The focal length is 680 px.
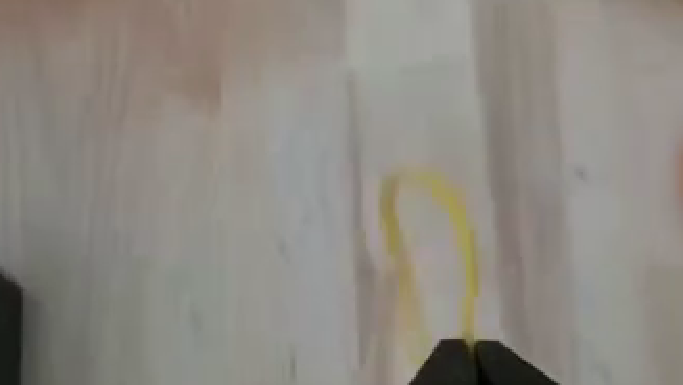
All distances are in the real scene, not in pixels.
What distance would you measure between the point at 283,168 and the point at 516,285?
0.318 ft

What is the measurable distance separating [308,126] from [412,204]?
5.1 centimetres

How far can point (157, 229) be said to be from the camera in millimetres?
259

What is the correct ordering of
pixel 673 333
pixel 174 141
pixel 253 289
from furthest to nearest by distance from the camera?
pixel 174 141 > pixel 253 289 > pixel 673 333

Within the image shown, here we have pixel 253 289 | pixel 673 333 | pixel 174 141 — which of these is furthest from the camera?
pixel 174 141

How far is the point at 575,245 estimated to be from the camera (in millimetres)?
232

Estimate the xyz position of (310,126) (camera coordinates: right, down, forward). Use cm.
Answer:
(-1.1, -2.5, 26.4)

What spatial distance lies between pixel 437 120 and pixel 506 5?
5.6 cm

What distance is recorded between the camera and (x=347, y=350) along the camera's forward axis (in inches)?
9.16

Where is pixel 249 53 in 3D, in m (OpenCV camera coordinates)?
(-0.036, -0.055, 0.279)

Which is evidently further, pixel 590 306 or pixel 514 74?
pixel 514 74

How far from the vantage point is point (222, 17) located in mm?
286

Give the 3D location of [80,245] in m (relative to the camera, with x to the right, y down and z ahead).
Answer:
(-0.097, 0.020, 0.261)

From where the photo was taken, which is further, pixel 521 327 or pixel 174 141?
pixel 174 141

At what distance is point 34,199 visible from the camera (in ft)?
0.889

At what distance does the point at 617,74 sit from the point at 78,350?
0.223 metres

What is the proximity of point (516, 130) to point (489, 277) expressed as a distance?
2.24 inches

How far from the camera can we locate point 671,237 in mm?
228

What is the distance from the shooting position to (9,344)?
24.0 centimetres

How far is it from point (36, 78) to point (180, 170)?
7.6cm

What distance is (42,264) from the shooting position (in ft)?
0.858

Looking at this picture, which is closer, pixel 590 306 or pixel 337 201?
pixel 590 306

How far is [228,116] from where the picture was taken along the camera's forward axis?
0.888 ft
